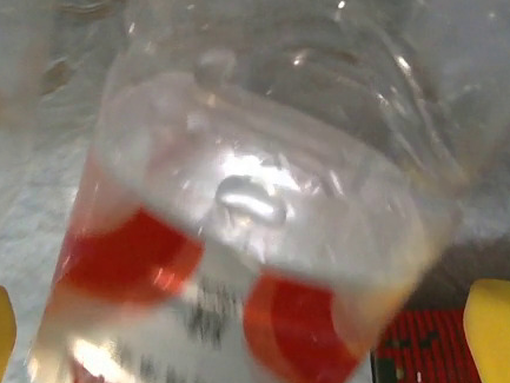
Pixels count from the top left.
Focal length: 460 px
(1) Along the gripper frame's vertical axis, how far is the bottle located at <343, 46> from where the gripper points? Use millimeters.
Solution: The gripper should go 43 mm up.
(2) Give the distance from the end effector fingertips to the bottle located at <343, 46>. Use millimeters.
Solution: Looks like 64 mm.
